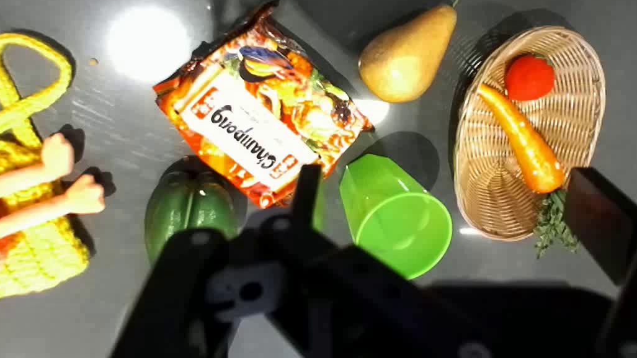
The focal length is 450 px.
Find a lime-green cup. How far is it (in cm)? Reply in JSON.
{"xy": [375, 188], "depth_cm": 39.9}
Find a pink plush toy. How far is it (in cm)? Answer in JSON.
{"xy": [34, 216], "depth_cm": 36.7}
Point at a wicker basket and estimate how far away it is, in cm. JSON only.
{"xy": [574, 107], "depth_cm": 48.3}
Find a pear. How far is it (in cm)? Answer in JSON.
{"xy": [407, 57], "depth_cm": 38.3}
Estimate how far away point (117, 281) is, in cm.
44.5
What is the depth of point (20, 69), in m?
0.364
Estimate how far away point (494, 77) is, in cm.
47.0
